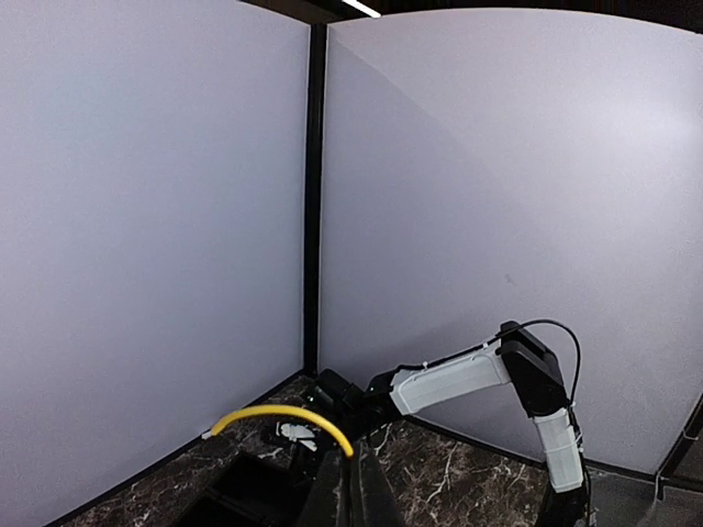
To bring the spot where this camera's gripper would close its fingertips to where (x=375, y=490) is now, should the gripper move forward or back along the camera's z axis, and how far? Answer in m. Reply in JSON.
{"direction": "back", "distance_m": 0.023}

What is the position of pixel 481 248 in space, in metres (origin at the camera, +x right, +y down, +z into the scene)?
(0.287, -0.034, 0.741)

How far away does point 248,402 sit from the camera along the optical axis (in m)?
0.923

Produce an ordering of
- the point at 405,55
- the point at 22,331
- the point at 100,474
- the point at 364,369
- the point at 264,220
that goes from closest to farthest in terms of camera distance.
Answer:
the point at 22,331 → the point at 100,474 → the point at 405,55 → the point at 264,220 → the point at 364,369

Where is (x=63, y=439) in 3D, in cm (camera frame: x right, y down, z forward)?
(-50.6, 31.7, 50.2)

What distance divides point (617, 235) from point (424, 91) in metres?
0.482

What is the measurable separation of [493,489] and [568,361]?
309 millimetres

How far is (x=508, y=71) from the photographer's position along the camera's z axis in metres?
0.609

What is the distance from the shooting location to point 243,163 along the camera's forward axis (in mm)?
753

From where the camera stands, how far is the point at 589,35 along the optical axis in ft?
1.620

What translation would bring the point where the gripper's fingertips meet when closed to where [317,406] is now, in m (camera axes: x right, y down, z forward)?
(-0.042, 0.181, 0.502)

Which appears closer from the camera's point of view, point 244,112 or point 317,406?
point 317,406

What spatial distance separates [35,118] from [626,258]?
100.5 centimetres

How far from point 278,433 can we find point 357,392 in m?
0.151

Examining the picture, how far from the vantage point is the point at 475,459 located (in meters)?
0.733

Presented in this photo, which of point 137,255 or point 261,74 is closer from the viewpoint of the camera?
point 137,255

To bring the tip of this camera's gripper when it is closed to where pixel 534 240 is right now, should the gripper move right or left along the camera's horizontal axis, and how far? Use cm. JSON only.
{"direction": "right", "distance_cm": 37.3}

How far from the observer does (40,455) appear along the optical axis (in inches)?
18.07

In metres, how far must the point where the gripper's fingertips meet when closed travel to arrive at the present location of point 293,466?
0.629

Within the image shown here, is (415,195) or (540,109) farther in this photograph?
(415,195)

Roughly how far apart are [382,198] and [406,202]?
0.204 feet

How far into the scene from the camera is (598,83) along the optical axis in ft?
1.692

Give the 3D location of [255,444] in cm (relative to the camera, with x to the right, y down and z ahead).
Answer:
(-19.5, 40.1, 76.6)

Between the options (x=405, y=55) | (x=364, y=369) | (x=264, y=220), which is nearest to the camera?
(x=405, y=55)

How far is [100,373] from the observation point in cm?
56.3

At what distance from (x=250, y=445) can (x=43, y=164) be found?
69.0 cm

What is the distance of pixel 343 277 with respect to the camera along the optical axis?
3.208ft
